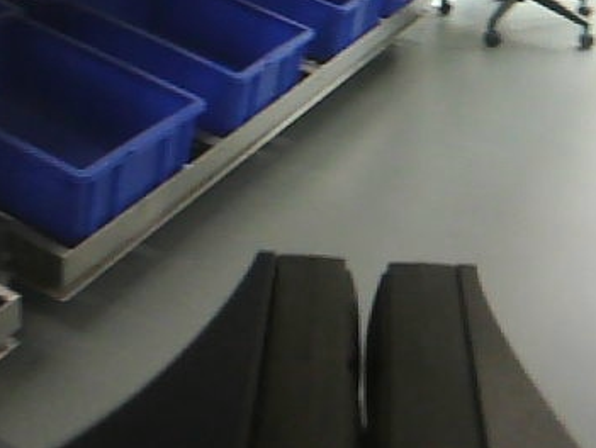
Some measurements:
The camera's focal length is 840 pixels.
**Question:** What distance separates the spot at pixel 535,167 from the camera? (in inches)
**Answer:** 86.6

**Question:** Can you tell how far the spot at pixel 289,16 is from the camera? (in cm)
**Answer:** 215.6

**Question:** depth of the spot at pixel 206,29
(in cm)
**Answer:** 206.2

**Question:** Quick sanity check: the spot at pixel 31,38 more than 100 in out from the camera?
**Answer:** nope

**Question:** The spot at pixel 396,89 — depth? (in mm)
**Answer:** 2577

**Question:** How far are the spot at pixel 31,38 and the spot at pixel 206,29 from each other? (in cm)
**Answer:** 46.1

